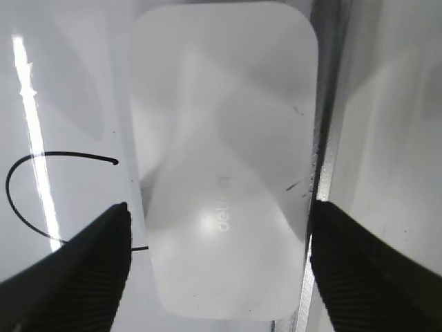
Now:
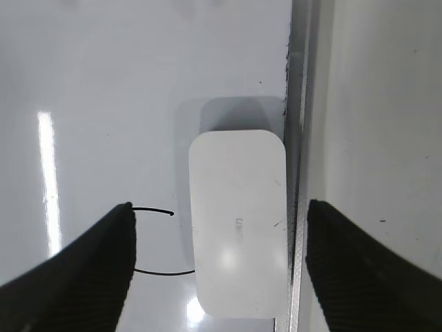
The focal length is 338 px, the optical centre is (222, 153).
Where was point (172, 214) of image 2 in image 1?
[116, 162]
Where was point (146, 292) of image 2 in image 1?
hidden
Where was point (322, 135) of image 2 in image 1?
[378, 25]
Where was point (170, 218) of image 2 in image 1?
[114, 168]
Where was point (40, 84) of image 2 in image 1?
out of view
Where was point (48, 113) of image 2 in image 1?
out of view
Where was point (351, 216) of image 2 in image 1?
[407, 166]
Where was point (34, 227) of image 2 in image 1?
out of view
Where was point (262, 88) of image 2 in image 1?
out of view
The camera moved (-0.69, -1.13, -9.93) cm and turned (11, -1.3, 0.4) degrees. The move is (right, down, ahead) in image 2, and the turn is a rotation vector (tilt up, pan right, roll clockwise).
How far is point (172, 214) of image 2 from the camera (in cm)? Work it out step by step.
In image 1: (116, 162)
Lens distortion: small
Without the rotation = (116, 162) rotated by (-11, 1.3, -0.4) degrees = (122, 229)
Parallax in x = 122 - 172 = -50 px
Pixels from centre = 122 - 222 = -100 px
Depth = (focal length × move right - pixels from centre × move ahead) / parallax = (338 × (-0.69) - (-100) × (-9.93)) / (-50) = (-233.22 - 993) / (-50) = -1226.22 / (-50) = 24.5 cm
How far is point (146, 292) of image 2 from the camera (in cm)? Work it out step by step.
In image 1: hidden, so can't triangulate
Estimated depth ≈ 26.6 cm
